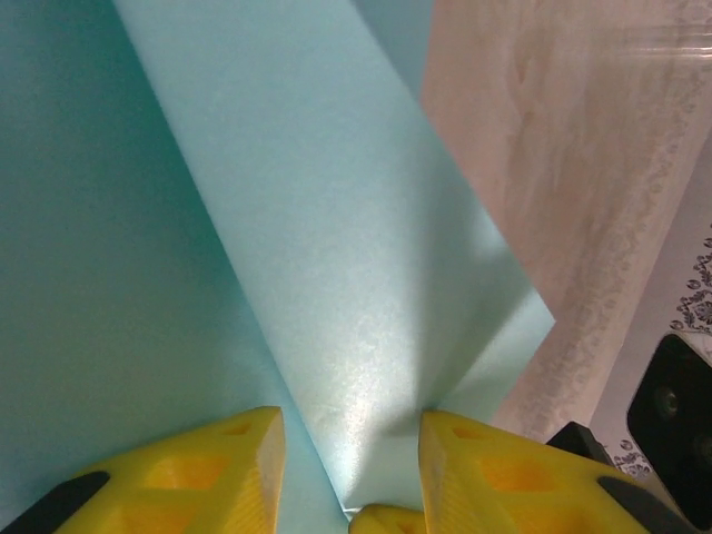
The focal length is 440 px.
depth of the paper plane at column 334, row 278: 0.080 m
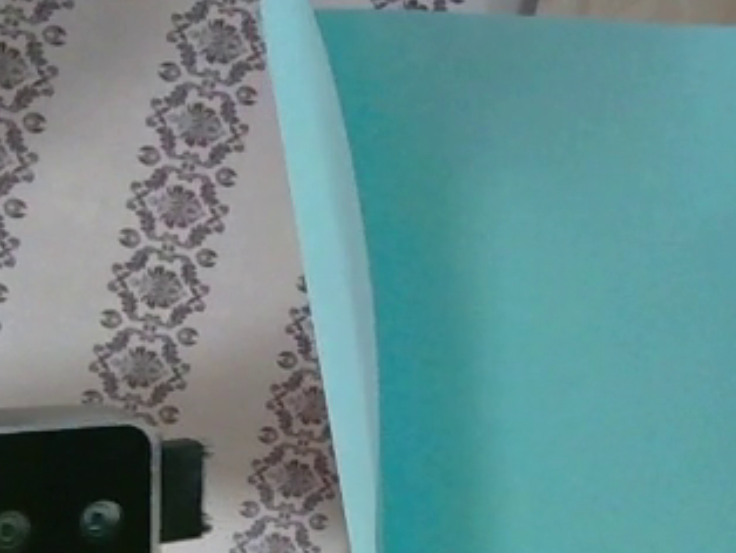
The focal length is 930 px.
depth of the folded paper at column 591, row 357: 0.129 m
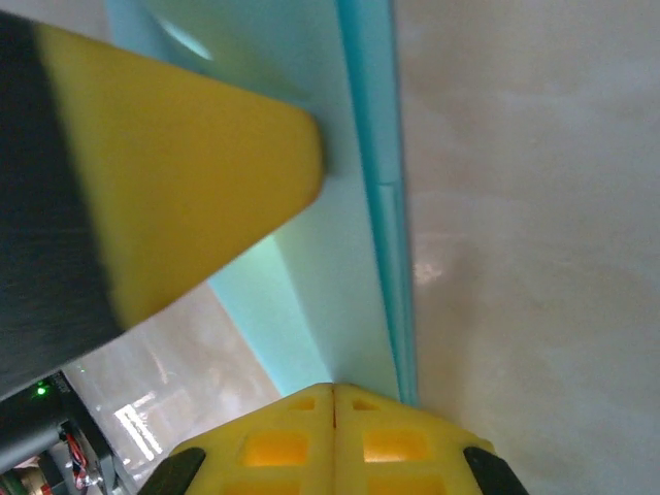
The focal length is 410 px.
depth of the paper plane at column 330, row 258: 0.082 m
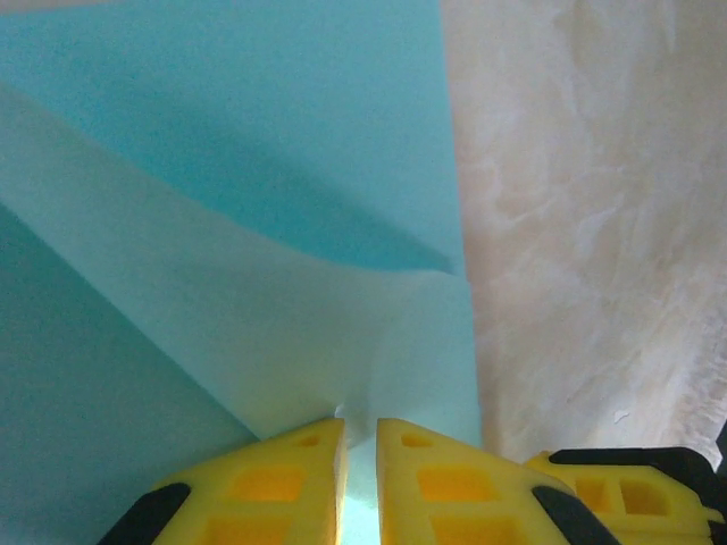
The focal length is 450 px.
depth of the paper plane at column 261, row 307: 0.076 m
